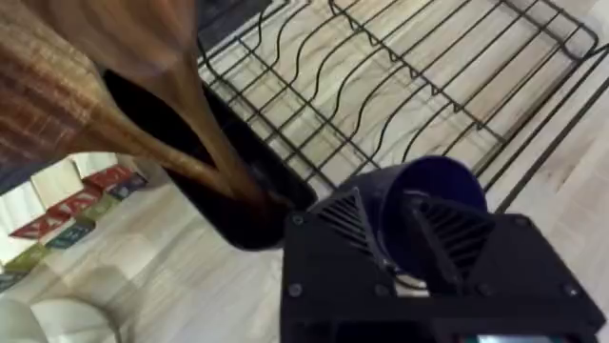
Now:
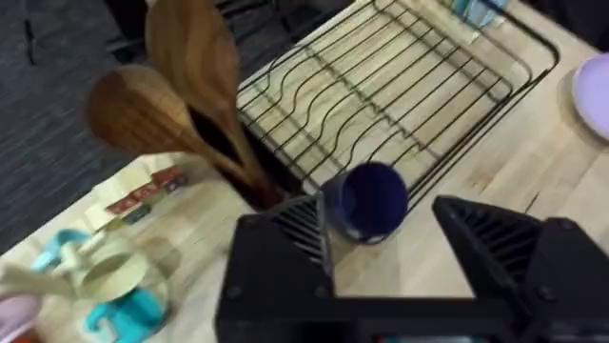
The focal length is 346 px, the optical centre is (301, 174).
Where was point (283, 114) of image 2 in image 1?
[281, 82]
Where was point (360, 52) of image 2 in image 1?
out of view
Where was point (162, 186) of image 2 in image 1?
[105, 193]
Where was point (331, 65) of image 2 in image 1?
[347, 10]
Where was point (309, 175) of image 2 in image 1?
[320, 170]
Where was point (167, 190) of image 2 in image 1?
[117, 196]
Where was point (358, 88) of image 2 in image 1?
[386, 42]
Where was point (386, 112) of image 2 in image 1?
[428, 76]
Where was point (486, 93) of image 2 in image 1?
[561, 47]
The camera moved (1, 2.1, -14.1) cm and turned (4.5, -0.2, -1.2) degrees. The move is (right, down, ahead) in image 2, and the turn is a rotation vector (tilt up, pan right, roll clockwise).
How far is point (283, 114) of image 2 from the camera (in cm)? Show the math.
In image 1: (281, 82)
Lens distortion: small
With the camera's turn undone = (281, 82) rotated by (-4.5, 0.2, 1.2) degrees = (284, 110)
Shift in y = 110 - 114 = -4 px, too small to triangulate
Estimated depth ~ 50.9 cm
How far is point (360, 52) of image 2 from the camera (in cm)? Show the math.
In image 1: out of view, so can't triangulate
Estimated depth ~ 56.5 cm
